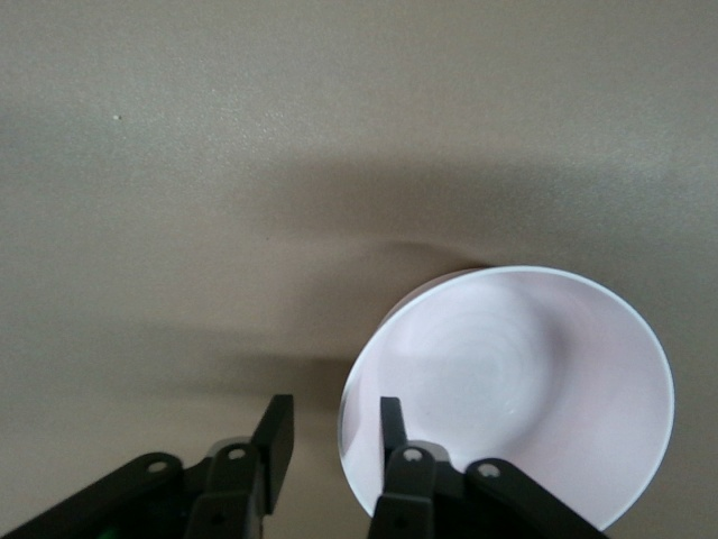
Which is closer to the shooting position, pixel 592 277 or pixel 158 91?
pixel 158 91

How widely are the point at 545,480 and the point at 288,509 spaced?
0.391ft

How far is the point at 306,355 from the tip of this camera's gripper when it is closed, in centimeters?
4.0

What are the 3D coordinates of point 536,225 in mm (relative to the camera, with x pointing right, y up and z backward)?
(72, 20, -180)

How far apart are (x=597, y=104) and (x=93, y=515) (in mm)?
206

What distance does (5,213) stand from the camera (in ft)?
0.566

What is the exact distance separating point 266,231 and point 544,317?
0.399ft

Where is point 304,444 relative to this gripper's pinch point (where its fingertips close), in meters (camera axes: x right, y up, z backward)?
(-0.016, -0.016, -0.036)

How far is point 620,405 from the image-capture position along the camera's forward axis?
171mm

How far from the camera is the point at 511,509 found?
0.313 ft

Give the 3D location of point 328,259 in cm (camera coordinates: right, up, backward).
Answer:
(-1.4, 0.6, -18.1)

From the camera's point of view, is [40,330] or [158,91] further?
[40,330]

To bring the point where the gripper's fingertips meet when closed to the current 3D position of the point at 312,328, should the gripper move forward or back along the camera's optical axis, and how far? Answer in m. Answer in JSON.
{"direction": "forward", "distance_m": 0.023}

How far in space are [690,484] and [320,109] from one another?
24.7 centimetres

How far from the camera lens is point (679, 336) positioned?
0.635ft

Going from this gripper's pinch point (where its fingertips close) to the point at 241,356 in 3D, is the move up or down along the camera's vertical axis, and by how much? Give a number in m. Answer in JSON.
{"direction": "up", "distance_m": 0.026}

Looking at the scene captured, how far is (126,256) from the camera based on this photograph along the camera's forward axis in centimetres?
17.8

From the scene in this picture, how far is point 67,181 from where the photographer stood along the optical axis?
17.0cm

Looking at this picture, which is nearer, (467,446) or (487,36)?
(487,36)

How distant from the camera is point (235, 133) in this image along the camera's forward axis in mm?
168

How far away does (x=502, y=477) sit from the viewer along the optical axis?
4.19 inches

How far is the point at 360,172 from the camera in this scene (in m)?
0.173

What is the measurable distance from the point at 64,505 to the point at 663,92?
233 millimetres

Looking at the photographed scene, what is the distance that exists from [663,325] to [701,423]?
56 mm

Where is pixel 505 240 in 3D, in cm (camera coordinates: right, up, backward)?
(6.0, 1.4, -18.1)
